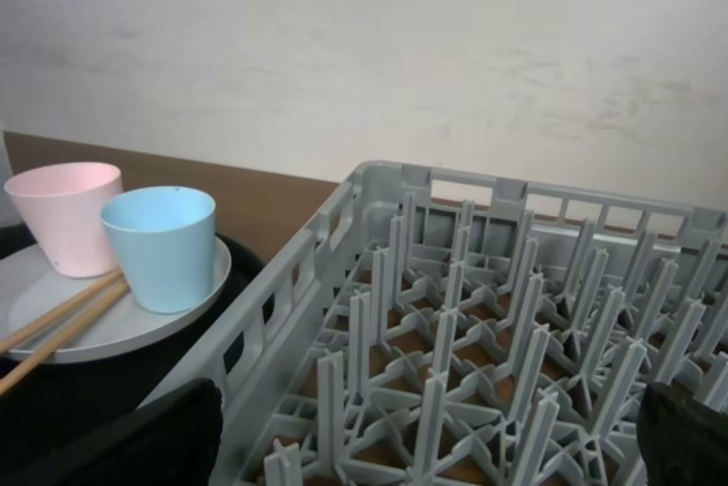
If a hand at the photo's centre retreats from the pale plate at [130, 328], does it go left or right?
Options: left | right
-> right
If you covered the half of the photo that doesn't show the part of the pale plate at [130, 328], which half would stay visible, left or right?
Options: left | right
-> left
If horizontal pixel positions are counted from the image's right edge, is the pink cup's value smaller or larger than the gripper's?
Options: larger | smaller
-> larger
